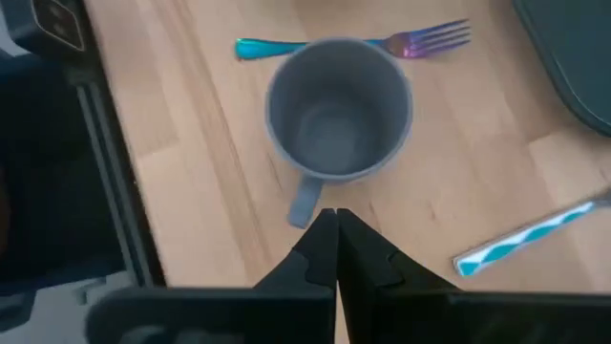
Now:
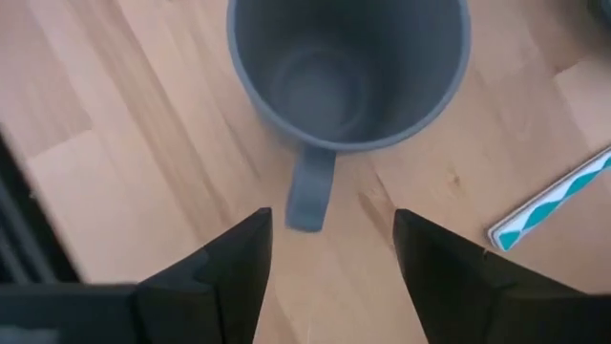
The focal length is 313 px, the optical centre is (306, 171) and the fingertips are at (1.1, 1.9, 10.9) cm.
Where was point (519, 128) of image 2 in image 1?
[492, 181]
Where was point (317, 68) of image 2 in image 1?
[333, 121]
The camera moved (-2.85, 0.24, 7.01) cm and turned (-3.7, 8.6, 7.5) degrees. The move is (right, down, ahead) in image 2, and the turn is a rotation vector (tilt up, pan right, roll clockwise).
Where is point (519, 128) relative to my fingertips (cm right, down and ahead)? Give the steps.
Same point in image 1: (492, 181)
Lens distortion: small
Without the rotation = (492, 181) rotated by (3.7, -8.6, -7.5) degrees = (432, 141)
Parallax in x = 432 - 519 = -87 px
Pixels from centre = 432 - 306 = 126 px
Depth = (focal length × move right - pixels from centre × move ahead) / parallax = (313 × (-2.85) - 126 × 7.01) / (-87) = (-892.05 - 883.26) / (-87) = -1775.31 / (-87) = 20.4 cm
Right of the camera ≈ 14.1 cm
Down from the camera ≈ -2.8 cm
Offset = (right, down, depth) - fingertips = (14.1, -2.8, 20.4) - (1.1, 1.9, 10.9) = (13.0, -4.7, 9.5) cm
Would closing now pinch that exact spot? no
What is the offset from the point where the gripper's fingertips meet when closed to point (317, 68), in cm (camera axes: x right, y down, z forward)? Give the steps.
Same point in image 1: (333, 121)
Lens distortion: small
Without the rotation = (333, 121) rotated by (3.7, -8.6, -7.5) degrees = (278, 100)
Parallax in x = 278 - 317 = -39 px
Pixels from centre = 278 - 306 = -28 px
Depth = (focal length × move right - pixels from centre × move ahead) / parallax = (313 × (-2.85) - (-28) × 7.01) / (-39) = (-892.05 - (-196.28)) / (-39) = -695.77 / (-39) = 17.8 cm
Right of the camera = (x - centre x) × depth / focal length = (317 - 306) × 17.8 / 313 = 0.6 cm
Down from the camera = (y - centre y) × depth / focal length = (68 - 171) × 17.8 / 313 = -5.9 cm
Offset = (right, down, depth) - fingertips = (0.6, -5.9, 17.8) - (1.1, 1.9, 10.9) = (-0.5, -7.8, 6.9) cm
Would closing now pinch that exact spot? no
